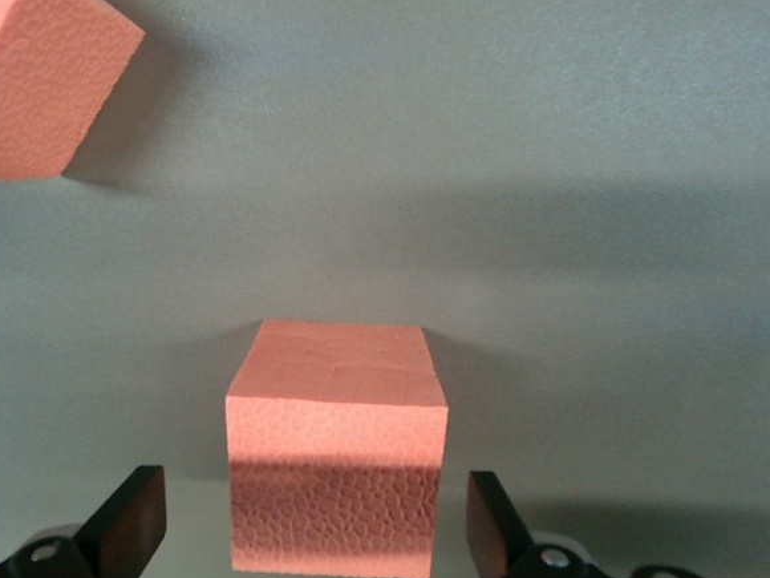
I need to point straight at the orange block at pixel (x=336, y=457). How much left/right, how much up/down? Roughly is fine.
1 centimeter to the right, 2 centimeters up.
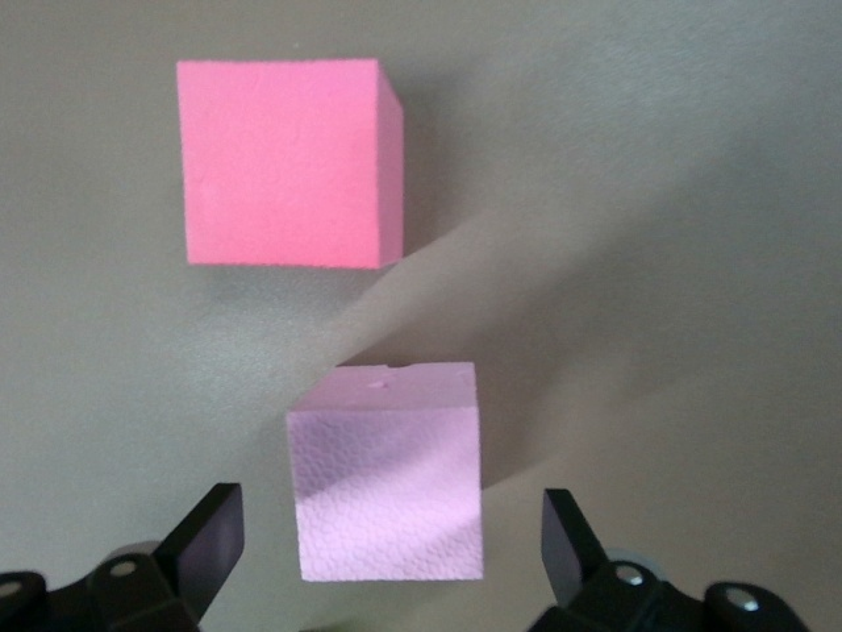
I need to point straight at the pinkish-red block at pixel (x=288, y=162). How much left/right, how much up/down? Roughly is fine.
3 centimeters to the left, 11 centimeters up.
